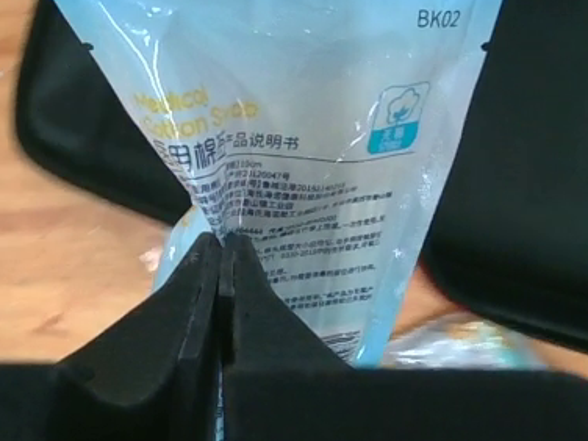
Measured from the camera, is pixel (103, 43) farther than pixel (169, 338)? Yep.
Which one is farther, camera-wise: pixel (585, 366) or the blue pouch at (283, 72)? pixel (585, 366)
Guess how far pixel (437, 86) is from the lens. (in centimeters) Digits only. 14.6
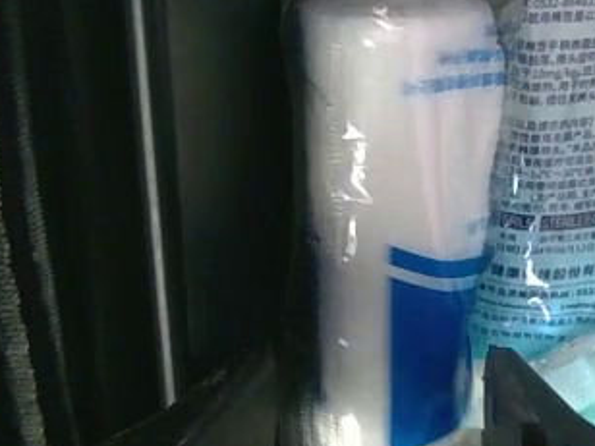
Measured from the camera, is pixel (350, 416) farther than pixel (170, 192)? Yep.
Guess how far the plastic-wrapped white roll at (391, 221) is from the lens. (in centimeters) Digits only. 12.7
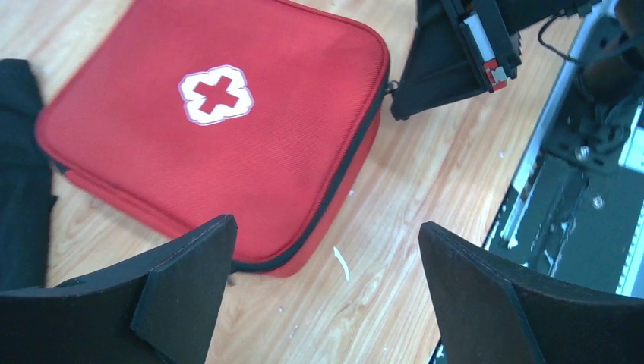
Guess how far pixel (121, 250) is from the lens. (in centimeters) Digits only. 33.5
